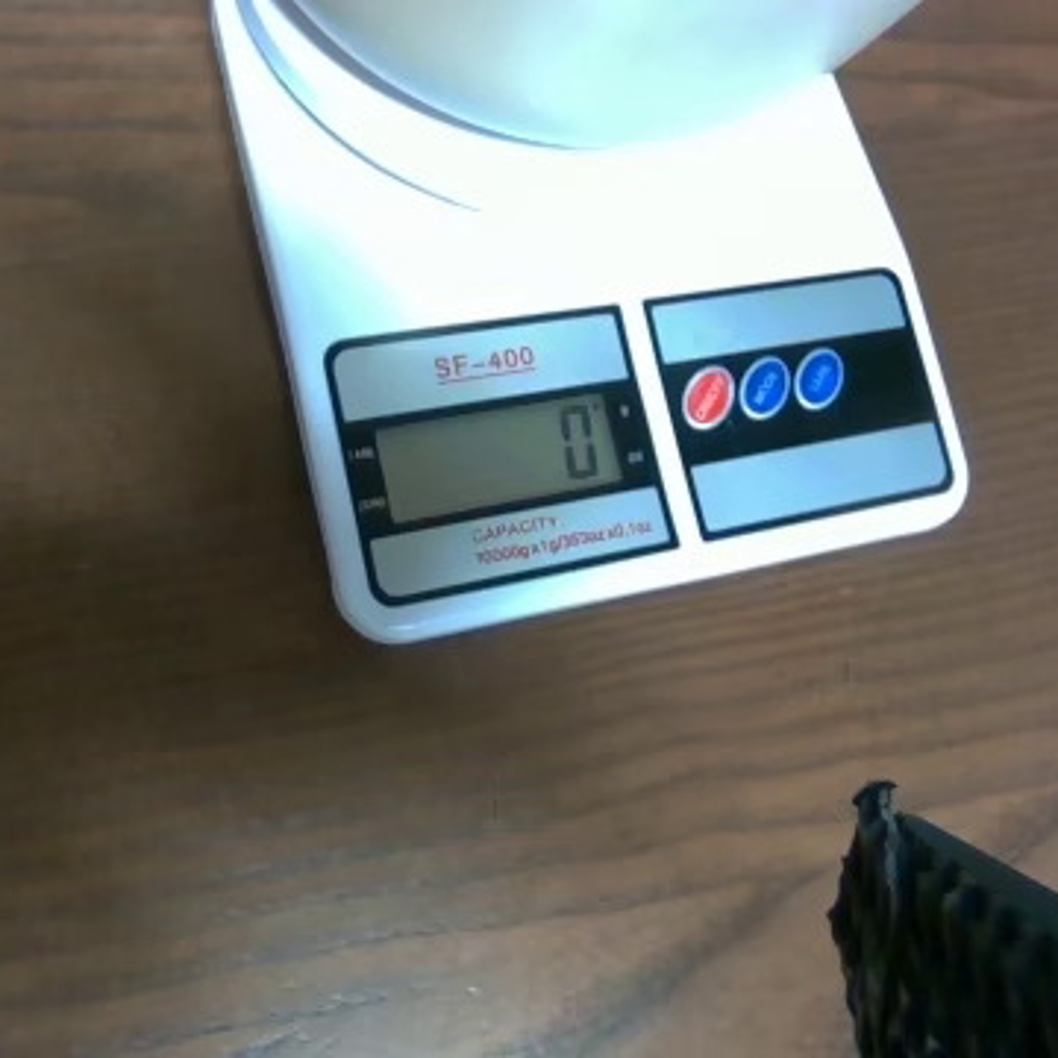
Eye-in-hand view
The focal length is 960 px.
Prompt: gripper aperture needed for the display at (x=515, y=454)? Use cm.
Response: approx. 1.9 cm

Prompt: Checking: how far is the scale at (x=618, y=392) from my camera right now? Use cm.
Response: approx. 20.8 cm

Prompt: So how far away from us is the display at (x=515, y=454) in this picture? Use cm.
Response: approx. 20.2 cm

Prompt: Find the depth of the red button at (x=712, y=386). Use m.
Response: approx. 0.213 m

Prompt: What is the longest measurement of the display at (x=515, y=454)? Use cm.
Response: approx. 5.1 cm

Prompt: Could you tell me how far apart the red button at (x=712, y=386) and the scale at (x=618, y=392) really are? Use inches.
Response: approx. 0.9 in

